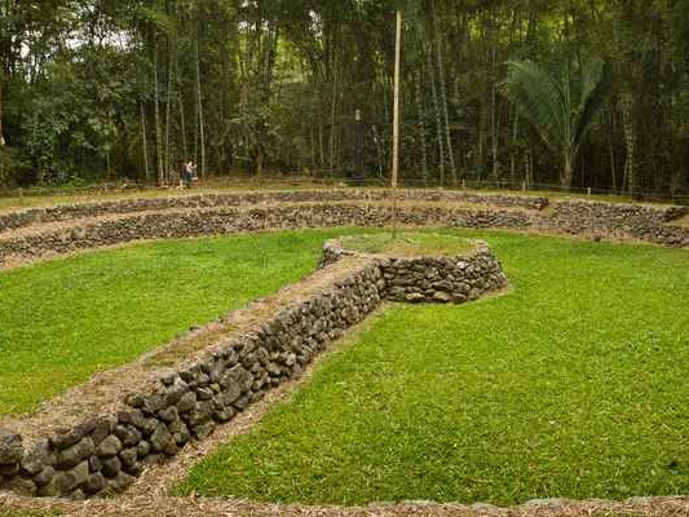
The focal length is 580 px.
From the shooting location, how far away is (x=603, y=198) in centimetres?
1627

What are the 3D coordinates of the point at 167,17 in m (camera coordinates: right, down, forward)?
(-5.30, -7.22, 17.43)

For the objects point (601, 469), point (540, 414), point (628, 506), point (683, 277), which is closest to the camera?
point (628, 506)

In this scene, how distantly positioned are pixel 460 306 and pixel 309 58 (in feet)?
56.2

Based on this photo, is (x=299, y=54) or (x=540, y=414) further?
(x=299, y=54)

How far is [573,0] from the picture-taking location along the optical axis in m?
16.8

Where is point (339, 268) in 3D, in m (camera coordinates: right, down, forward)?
(-0.08, 0.15, 8.73)

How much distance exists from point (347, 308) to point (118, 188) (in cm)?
1335

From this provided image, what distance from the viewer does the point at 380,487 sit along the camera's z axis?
420 centimetres

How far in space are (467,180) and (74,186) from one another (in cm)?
1325

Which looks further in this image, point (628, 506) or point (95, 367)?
point (95, 367)

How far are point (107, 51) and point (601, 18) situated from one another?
15.7 meters

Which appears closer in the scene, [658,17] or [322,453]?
[322,453]

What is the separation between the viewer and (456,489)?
13.6 feet

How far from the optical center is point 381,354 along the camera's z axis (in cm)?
680

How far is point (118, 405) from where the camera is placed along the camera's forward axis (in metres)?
4.31

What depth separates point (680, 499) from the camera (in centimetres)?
329

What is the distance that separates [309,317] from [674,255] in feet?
30.9

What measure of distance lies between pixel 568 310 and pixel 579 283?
71.7 inches

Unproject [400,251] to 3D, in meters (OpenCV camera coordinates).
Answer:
(0.96, -0.12, 9.91)

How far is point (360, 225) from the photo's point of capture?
17.9 m

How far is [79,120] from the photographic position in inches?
742

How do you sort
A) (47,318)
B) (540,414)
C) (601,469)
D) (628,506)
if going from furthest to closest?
(47,318), (540,414), (601,469), (628,506)
